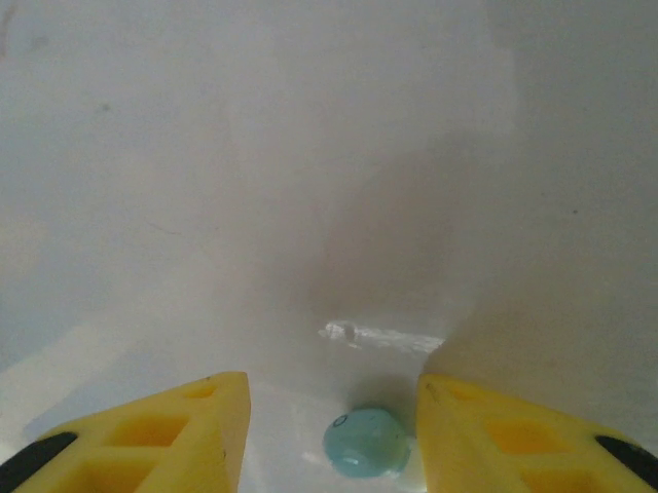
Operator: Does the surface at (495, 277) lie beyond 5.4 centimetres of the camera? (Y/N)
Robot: Y
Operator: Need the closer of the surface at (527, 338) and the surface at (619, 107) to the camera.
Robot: surface at (619, 107)
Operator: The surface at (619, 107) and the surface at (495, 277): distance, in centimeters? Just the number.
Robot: 3.3
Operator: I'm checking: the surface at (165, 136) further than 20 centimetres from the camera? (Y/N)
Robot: N
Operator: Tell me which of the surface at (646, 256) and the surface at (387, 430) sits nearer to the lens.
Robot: surface at (646, 256)
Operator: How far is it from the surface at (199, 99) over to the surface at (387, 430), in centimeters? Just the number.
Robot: 8.5
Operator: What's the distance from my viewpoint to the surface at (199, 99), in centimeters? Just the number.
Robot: 8.7
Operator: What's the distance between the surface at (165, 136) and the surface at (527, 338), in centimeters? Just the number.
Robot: 9.1
